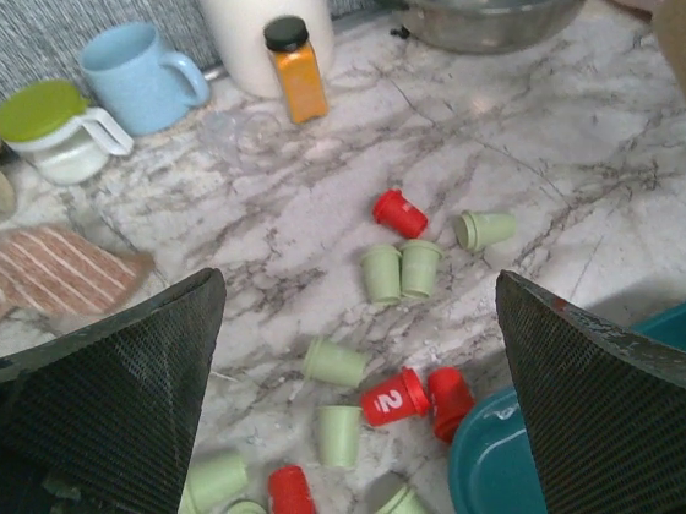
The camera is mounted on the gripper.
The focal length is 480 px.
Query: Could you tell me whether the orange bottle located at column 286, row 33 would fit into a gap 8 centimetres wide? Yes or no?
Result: yes
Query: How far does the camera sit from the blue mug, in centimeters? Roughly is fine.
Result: 50 centimetres
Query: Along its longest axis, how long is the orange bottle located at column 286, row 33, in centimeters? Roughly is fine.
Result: 11 centimetres
